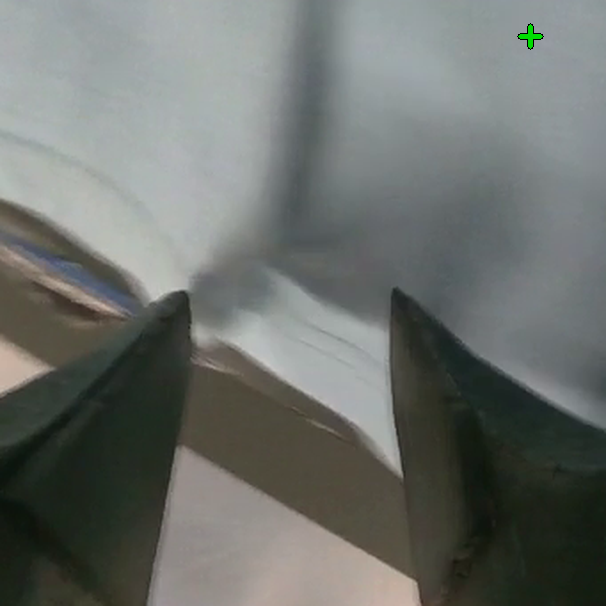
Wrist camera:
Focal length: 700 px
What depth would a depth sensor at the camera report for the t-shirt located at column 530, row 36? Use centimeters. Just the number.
11.4
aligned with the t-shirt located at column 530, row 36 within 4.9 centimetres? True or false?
false
